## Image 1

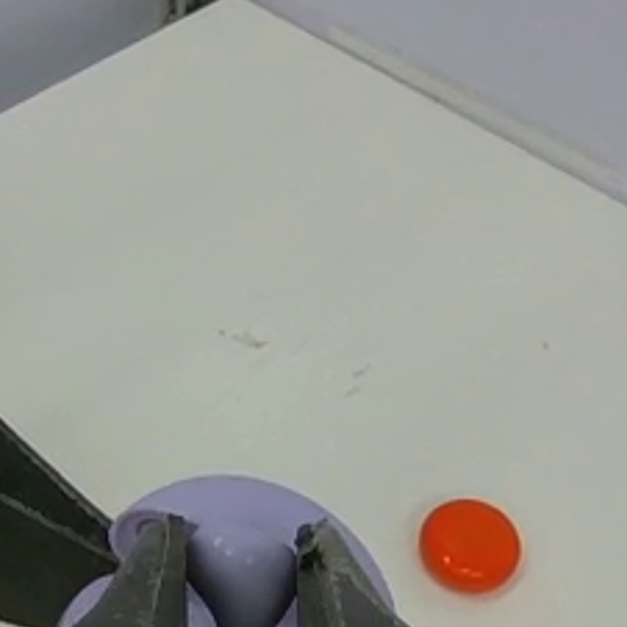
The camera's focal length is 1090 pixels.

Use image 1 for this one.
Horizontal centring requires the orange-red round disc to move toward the left.
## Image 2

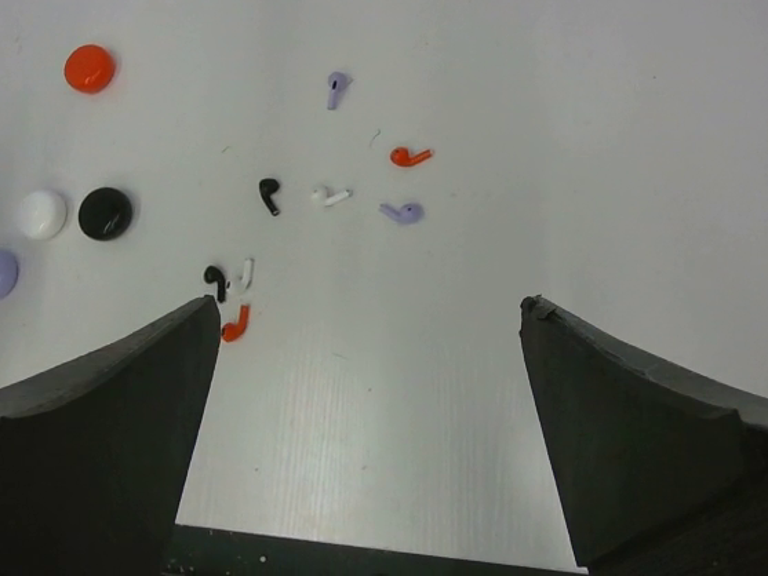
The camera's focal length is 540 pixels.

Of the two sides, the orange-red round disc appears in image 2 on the left.
